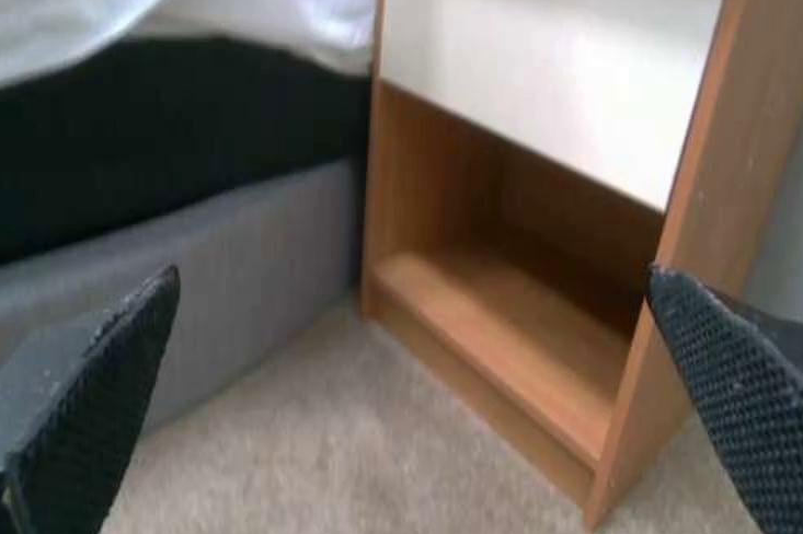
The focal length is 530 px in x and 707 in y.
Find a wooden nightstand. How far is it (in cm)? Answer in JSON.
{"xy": [594, 74], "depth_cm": 47.5}
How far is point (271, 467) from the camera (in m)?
0.61
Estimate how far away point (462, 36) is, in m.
0.57
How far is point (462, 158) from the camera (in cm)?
83.6
